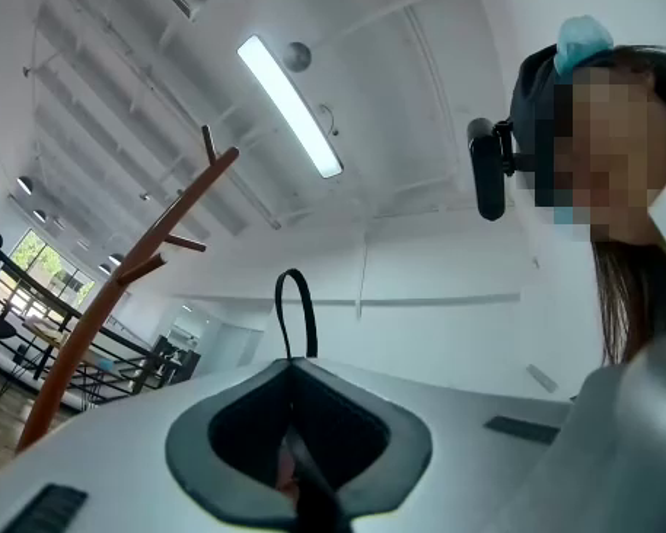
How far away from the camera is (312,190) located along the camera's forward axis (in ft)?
8.390

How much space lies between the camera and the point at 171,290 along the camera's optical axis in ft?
10.824

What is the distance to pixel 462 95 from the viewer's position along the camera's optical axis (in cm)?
127.2

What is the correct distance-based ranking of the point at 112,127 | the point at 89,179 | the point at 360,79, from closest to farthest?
the point at 360,79 → the point at 112,127 → the point at 89,179

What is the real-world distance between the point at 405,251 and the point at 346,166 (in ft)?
3.403

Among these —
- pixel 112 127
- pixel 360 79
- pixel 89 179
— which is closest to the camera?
pixel 360 79

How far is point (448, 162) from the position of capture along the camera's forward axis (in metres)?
1.872

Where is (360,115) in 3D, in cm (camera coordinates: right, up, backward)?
(28.9, 129.3, -170.0)

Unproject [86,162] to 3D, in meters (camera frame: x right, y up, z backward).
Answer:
(-4.223, 1.867, -2.104)

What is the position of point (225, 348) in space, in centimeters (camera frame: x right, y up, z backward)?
(-171.8, -139.3, -320.2)

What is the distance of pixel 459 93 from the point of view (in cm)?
126.9

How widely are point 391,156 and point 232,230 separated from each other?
8.747ft

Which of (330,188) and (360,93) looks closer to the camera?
(360,93)

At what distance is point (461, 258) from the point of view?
180.9 centimetres

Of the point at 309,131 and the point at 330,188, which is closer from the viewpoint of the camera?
the point at 309,131

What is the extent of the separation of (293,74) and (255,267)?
2.268 meters

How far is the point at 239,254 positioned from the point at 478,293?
9.835ft

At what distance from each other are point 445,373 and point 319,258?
162.9 centimetres

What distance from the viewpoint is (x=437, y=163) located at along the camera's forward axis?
6.381 ft

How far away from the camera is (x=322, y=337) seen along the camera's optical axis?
6.255 feet

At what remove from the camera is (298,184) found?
2.529 m

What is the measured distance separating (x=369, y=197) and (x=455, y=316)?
4.920 feet
